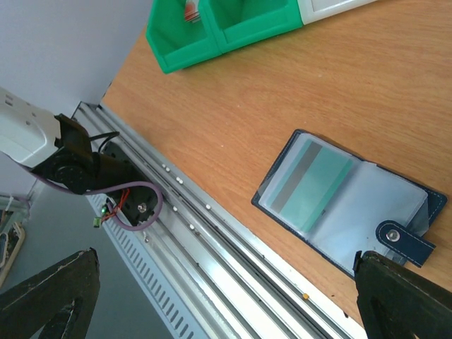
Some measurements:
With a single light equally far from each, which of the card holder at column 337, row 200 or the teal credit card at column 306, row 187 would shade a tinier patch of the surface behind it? the teal credit card
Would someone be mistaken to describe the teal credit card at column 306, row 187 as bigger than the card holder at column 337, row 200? yes
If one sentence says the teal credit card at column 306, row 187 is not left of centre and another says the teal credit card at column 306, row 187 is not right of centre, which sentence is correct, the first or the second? the first
